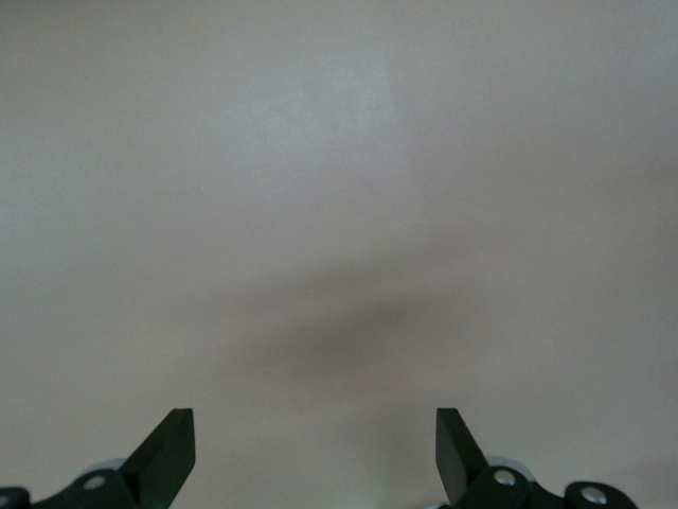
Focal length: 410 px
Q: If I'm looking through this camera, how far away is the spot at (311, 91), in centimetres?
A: The camera is 51.4 centimetres from the spot at (311, 91).
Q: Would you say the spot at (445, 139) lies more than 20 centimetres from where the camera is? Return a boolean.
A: true
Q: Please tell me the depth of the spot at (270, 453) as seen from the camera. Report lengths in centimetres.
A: It's about 60.9 centimetres away.
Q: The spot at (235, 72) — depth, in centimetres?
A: The spot at (235, 72) sits about 50.7 centimetres away.
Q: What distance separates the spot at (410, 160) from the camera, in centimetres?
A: Estimated at 53.5 centimetres.
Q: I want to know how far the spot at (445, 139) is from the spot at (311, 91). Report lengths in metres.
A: 0.181 metres
